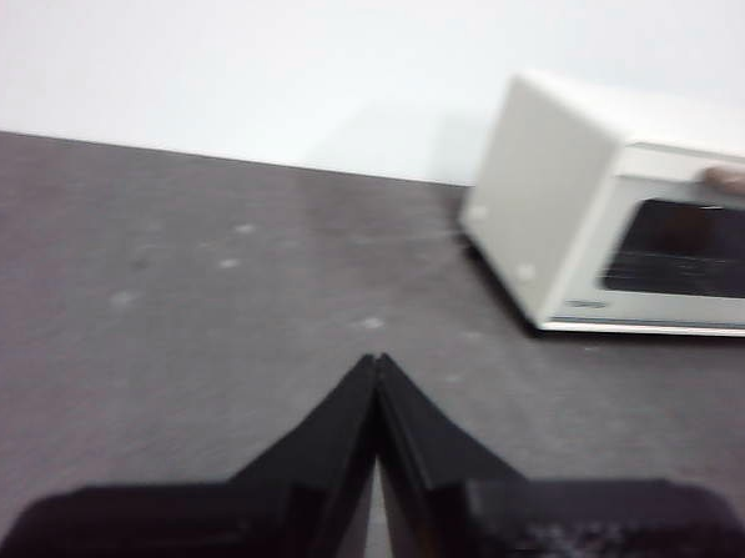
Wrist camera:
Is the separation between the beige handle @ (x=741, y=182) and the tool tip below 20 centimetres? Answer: no
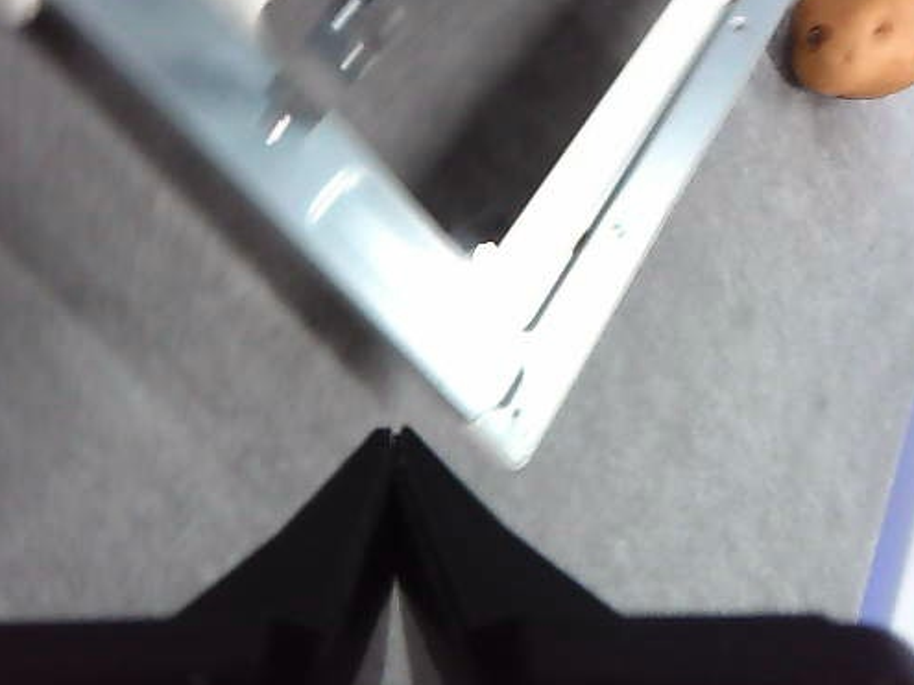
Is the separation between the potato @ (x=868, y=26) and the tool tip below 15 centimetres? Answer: no
